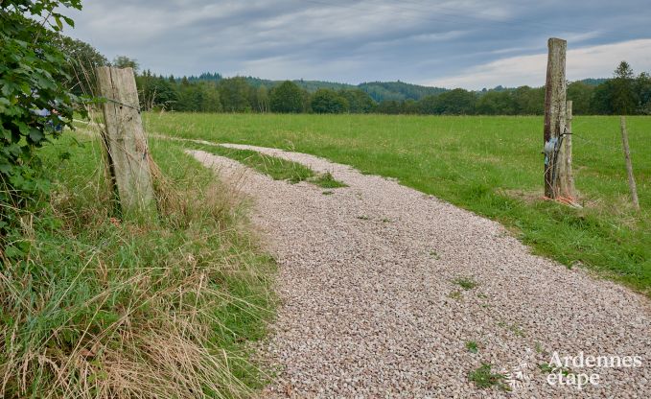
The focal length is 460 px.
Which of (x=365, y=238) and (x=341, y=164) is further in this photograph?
(x=341, y=164)

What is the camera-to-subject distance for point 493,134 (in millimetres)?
26078

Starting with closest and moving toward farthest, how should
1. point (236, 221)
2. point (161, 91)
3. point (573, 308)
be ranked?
point (573, 308) → point (236, 221) → point (161, 91)

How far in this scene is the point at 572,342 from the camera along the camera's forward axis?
4.02 metres

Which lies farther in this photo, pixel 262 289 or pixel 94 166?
pixel 94 166

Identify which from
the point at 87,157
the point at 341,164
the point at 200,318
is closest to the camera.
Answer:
the point at 200,318

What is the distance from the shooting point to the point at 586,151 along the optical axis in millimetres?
19094

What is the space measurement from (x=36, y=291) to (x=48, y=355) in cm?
66

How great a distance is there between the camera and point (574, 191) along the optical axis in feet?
28.1

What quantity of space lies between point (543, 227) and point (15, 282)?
6.65 m

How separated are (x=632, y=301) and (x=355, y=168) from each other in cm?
804

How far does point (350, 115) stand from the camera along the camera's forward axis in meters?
39.7

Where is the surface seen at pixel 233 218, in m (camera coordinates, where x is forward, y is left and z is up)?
(5.83, 1.16, -0.23)

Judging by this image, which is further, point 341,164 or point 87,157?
point 341,164

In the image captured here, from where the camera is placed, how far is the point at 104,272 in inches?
146

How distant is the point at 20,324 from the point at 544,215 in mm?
7224

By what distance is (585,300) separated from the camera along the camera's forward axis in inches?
190

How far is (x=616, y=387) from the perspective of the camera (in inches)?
135

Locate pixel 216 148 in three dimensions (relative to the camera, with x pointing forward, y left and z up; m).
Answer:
(14.25, 3.35, 1.57)

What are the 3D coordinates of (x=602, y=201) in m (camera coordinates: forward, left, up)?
(8.55, -5.10, -0.04)

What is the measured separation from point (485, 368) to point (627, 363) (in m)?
1.19

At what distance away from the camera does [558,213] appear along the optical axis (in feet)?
25.0

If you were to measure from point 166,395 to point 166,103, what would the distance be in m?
5.14
